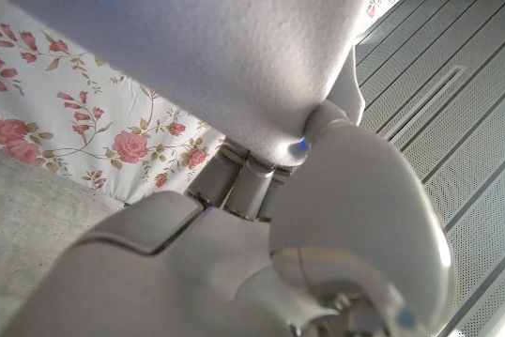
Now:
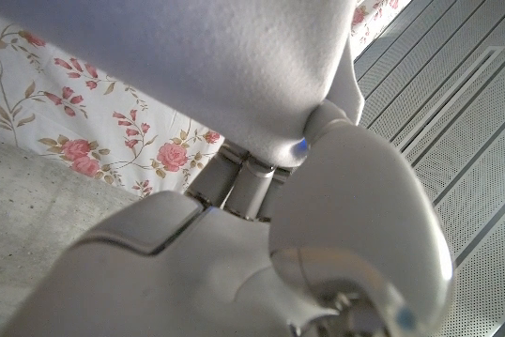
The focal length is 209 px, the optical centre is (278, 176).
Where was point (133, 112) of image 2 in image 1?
[83, 94]
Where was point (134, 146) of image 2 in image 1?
[84, 133]
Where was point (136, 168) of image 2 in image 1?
[86, 157]
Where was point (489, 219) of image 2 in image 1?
[444, 225]
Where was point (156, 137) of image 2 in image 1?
[111, 124]
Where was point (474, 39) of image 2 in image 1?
[444, 56]
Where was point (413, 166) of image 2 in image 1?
hidden
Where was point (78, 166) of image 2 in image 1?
[11, 150]
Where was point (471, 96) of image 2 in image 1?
[438, 109]
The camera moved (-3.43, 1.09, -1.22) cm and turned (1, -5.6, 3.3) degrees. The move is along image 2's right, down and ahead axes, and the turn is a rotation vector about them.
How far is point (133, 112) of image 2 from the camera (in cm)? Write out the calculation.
In image 1: (83, 94)
Lens distortion: small, but non-square pixels can throw off triangulation
Estimated depth ≈ 51.5 cm
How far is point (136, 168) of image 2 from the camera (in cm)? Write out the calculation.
In image 1: (86, 157)
Lens distortion: small
Without the rotation = (86, 157) rotated by (-1, 5.6, -3.3) degrees = (120, 172)
Disparity in x = 120 - 136 = -16 px
Pixels from centre = 120 - 278 = -158 px
Depth = (focal length * move right - pixels from centre * move ahead) / disparity = (209 * (-3.43) - (-158) * (-1.22)) / (-16) = (-716.87 - 192.76) / (-16) = -909.63 / (-16) = 56.9 cm
